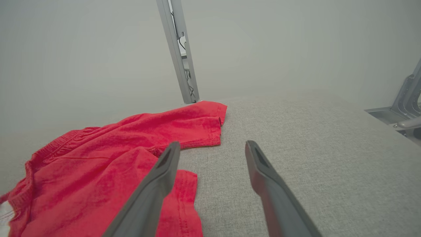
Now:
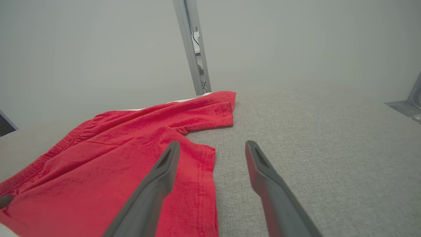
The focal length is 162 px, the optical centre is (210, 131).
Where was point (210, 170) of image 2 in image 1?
[191, 201]
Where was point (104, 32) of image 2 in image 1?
[82, 35]
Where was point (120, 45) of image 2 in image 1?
[101, 49]
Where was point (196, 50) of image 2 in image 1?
[182, 53]
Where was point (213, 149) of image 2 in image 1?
[195, 175]
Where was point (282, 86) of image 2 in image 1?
[271, 96]
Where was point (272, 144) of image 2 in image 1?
hidden
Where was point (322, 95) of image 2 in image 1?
[311, 108]
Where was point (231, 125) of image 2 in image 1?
[218, 144]
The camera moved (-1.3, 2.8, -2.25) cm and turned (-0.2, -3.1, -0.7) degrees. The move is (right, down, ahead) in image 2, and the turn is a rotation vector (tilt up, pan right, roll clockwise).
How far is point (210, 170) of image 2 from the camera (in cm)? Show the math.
Same point in image 1: (191, 201)
Lens distortion: small
Corrected for the turn = (191, 201) rotated by (0.2, 3.1, 0.7) degrees = (199, 200)
Shift in y = 200 - 170 = 30 px
Pixels from centre = 200 - 131 = 69 px
Depth = (focal length · move down - pixels from centre · move ahead) / shift = (162 · 2.8 - 69 · (-2.25)) / 30 = (453.6 - (-155.25)) / 30 = 608.85 / 30 = 20.3 cm
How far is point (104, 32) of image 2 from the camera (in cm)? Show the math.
Same point in image 1: (82, 35)
Lens distortion: small
Corrected for the turn = (82, 35) rotated by (0.2, 3.1, 0.7) degrees = (97, 37)
Shift in x = 97 - 104 = -7 px, too small to triangulate
Depth ≈ 56.8 cm
